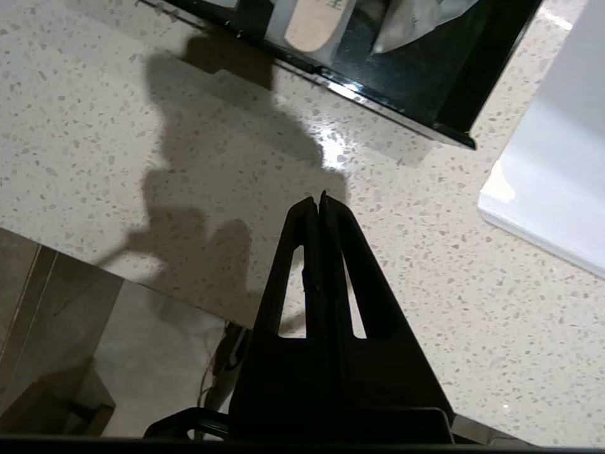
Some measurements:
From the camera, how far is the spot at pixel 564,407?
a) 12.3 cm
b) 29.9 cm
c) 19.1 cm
b
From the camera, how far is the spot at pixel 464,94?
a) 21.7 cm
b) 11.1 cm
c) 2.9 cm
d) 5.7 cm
a
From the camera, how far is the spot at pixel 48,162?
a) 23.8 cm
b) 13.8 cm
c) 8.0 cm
a
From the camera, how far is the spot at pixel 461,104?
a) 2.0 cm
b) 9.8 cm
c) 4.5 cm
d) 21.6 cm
d
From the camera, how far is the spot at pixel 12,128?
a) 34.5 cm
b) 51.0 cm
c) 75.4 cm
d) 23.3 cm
d
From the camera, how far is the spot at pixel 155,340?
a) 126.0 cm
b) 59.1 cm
a
